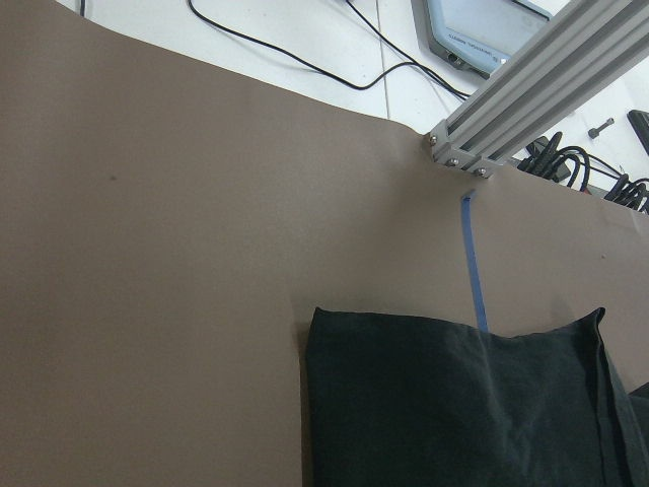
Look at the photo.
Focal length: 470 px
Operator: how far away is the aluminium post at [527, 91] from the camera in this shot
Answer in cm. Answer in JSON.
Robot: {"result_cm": 34.8}
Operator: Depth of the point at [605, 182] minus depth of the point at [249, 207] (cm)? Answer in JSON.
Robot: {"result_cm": 42.8}
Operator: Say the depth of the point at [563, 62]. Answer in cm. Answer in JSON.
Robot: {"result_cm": 32.3}
